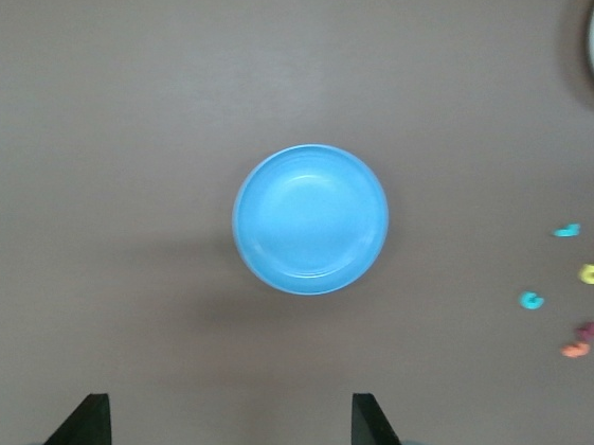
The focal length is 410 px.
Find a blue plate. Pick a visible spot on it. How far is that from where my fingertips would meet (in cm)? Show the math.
Where the fingertips would meet: at (232, 402), depth ≈ 16.4 cm
Blue plate: at (310, 218), depth ≈ 54.9 cm
Ahead = object depth − fingertip depth = 54.9 − 16.4 = 38.5 cm
Right of the fingertips ≈ 8.0 cm
Down from the fingertips ≈ -10.0 cm
Distance = √(ahead² + right² + down²) = √(38.5² + 8.0² + (-10.0)²) = 40.6 cm
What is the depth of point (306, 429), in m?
0.627
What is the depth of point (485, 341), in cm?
59.3
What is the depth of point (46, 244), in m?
0.565
